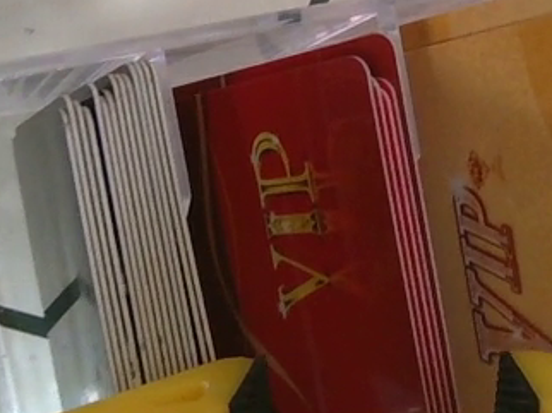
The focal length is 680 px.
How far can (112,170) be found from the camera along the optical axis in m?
0.094

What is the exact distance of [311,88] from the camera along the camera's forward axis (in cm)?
9.5

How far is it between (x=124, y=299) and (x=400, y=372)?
0.126ft

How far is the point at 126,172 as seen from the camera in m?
0.094

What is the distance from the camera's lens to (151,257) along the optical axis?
9.6 centimetres

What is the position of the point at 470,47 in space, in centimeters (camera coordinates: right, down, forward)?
(2.7, -2.2, 9.1)

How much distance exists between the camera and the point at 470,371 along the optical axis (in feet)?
0.326

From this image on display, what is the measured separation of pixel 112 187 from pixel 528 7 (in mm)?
61

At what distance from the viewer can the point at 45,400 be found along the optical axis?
0.502ft

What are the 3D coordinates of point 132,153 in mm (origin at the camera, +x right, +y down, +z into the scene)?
(-19, -7, 94)

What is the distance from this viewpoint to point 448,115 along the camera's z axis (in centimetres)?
9.5

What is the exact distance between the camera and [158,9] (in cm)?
14.6

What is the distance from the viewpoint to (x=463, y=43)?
3.60 inches

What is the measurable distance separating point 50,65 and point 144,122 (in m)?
0.062

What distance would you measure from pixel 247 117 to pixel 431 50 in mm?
29

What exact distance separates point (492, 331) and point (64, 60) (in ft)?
0.337

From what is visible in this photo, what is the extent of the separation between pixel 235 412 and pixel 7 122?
92mm

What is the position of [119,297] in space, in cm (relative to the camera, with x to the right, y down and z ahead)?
(-2.1, 1.2, 9.6)
